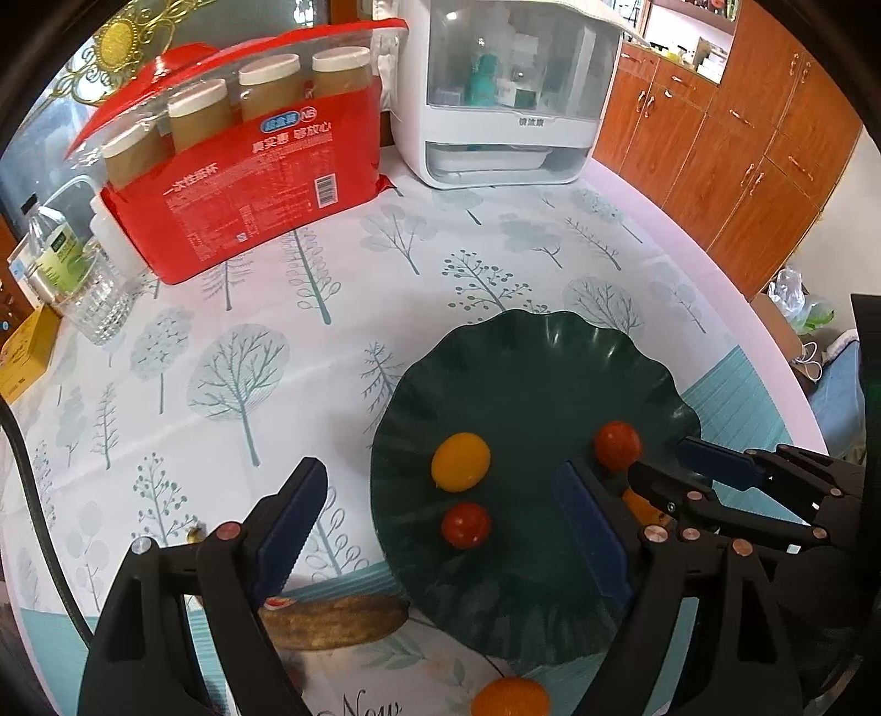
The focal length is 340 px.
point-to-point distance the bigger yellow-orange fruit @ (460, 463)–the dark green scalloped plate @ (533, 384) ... 8.5 centimetres
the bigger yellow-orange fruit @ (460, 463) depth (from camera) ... 18.4 centimetres
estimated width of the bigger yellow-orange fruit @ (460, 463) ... 3.7 centimetres
